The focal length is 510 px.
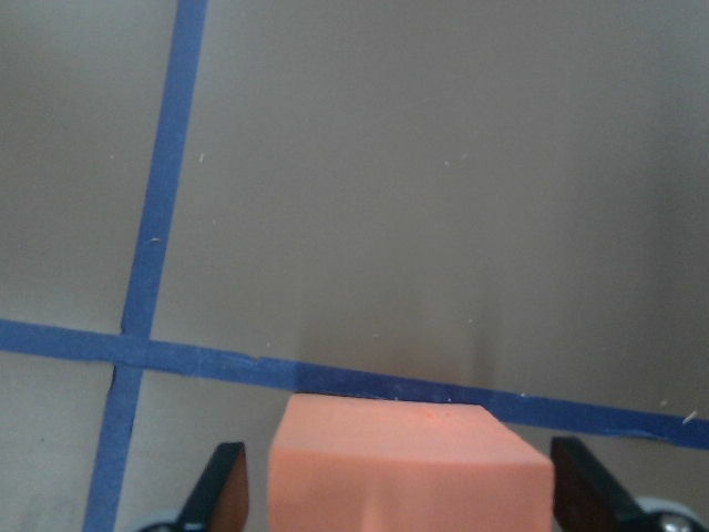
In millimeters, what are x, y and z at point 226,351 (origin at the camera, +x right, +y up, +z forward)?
(-43, -28, 170)

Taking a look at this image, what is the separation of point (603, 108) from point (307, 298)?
0.123m

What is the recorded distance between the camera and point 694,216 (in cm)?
17.8

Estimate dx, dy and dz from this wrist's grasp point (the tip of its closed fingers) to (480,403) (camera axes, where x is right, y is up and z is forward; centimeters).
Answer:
(2.9, 1.3, 1.0)

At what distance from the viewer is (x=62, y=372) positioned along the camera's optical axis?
168mm

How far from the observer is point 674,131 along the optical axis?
18.0 cm

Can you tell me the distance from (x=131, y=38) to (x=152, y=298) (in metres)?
0.090

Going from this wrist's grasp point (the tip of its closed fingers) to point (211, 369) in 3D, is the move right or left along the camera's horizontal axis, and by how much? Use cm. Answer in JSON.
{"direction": "left", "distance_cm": 6.0}

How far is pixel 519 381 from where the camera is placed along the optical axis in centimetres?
17.2

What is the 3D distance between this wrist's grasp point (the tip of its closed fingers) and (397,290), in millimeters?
52

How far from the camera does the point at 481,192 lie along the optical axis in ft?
0.579

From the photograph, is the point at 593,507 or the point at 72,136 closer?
the point at 593,507

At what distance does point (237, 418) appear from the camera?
0.168 meters

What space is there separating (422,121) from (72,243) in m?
0.125

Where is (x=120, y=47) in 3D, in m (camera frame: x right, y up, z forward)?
(-0.081, 0.076, 0.177)

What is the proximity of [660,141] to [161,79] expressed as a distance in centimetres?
17.5

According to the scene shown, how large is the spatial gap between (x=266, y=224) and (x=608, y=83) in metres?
0.130

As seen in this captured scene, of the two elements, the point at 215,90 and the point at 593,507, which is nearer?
the point at 593,507

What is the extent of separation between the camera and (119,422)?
16.7 cm

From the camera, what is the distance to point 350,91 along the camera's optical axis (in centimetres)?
17.8

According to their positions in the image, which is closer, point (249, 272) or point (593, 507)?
point (593, 507)

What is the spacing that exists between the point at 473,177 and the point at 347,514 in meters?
0.116

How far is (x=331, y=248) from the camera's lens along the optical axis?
174 mm

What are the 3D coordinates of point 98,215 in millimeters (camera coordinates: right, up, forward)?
(-86, 18, 172)

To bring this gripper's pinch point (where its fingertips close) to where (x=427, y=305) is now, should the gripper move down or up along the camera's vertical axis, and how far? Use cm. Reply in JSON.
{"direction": "up", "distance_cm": 4.5}
